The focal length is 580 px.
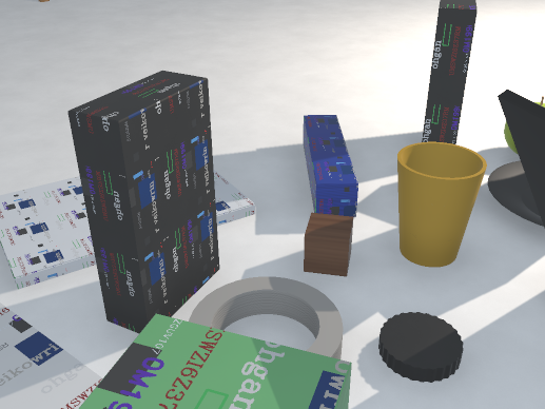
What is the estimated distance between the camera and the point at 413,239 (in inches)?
19.54

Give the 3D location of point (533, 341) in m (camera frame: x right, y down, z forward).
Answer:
(0.191, 0.100, 0.425)

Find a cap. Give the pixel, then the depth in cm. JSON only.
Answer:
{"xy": [421, 347], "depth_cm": 40.3}

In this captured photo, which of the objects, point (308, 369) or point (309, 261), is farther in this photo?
point (309, 261)

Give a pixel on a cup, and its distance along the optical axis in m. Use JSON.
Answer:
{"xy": [435, 199], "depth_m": 0.462}

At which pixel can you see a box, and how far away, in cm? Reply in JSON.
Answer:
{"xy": [329, 167], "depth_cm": 58.9}

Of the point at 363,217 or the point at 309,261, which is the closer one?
the point at 309,261

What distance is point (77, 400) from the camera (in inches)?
15.05

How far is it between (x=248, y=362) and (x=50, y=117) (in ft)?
2.09

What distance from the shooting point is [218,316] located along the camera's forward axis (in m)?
0.43

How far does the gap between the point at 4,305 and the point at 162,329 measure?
21.8 cm

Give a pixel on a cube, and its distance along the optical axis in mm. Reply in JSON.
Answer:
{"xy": [328, 244], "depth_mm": 481}

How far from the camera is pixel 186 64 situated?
1033 mm

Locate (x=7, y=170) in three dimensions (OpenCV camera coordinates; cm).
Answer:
(-30.4, -3.9, 67.4)

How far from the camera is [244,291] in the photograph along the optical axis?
0.44 meters

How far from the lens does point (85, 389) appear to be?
1.279 feet

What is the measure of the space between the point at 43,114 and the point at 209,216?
0.47m

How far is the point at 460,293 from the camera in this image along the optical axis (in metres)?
0.47

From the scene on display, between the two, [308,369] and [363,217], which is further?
[363,217]

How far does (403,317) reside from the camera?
0.43 m

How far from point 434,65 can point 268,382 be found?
1.527 ft
